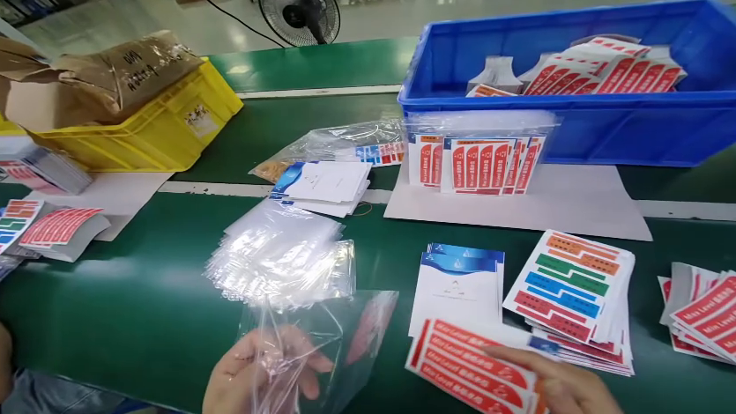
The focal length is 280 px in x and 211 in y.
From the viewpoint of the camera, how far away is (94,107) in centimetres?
50.6

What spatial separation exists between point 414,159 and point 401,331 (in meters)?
0.328

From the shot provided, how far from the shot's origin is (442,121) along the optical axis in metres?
0.395

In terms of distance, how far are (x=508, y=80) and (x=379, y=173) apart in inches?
13.62

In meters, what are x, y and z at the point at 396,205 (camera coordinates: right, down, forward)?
(0.049, -0.004, 0.471)

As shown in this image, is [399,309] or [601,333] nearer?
[601,333]

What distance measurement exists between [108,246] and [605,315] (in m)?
0.820

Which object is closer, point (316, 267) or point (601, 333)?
point (601, 333)

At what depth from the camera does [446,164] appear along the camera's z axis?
42.2cm

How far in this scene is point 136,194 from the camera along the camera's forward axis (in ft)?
2.144

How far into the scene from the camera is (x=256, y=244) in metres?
0.468

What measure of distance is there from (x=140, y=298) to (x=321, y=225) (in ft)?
1.243

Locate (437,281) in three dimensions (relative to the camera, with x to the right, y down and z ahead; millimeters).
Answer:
(93, 132, 369)

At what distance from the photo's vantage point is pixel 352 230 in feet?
1.510

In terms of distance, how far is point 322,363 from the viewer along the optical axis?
8.18 inches

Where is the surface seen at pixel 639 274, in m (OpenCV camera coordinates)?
(0.347, 0.114, 0.346)

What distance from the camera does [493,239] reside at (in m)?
0.419

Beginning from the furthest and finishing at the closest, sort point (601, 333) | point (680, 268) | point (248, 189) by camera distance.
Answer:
1. point (248, 189)
2. point (680, 268)
3. point (601, 333)

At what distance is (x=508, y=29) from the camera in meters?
0.512

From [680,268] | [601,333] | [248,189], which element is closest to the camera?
[601,333]

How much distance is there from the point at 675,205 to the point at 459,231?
31.4cm

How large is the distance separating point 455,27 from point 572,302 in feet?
2.201

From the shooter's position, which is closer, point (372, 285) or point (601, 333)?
point (601, 333)
